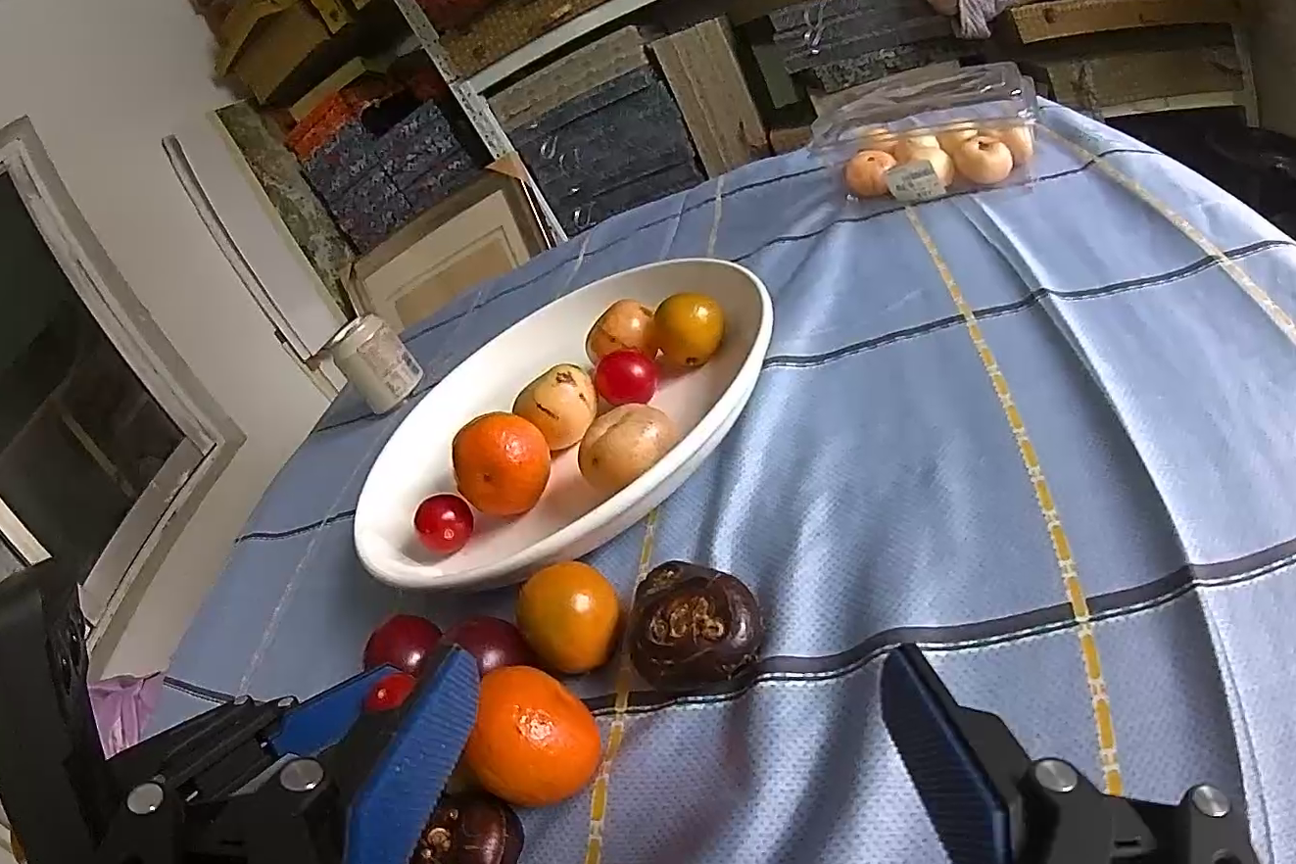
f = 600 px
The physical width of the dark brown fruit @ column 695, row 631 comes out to 0.04 m.
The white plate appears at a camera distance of 0.40 m.
